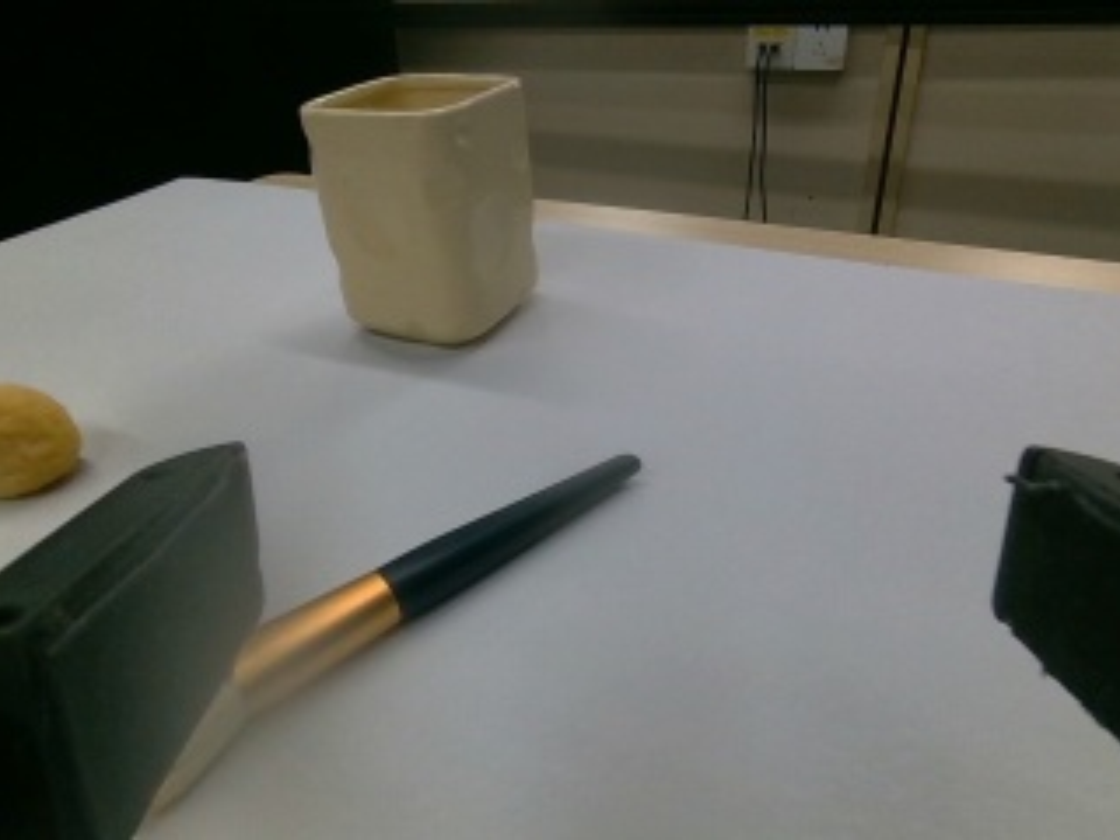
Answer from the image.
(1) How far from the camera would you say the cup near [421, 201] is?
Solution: 32.0 cm.
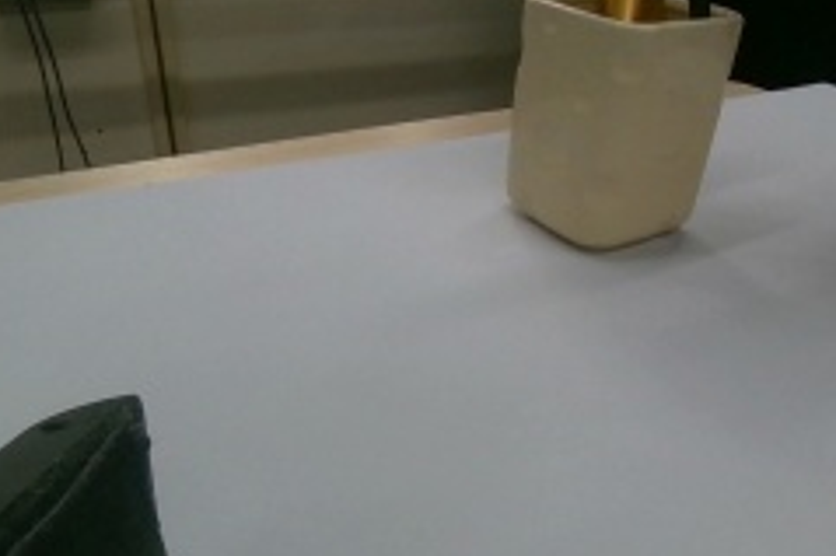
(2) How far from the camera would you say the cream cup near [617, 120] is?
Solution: 33.6 cm.
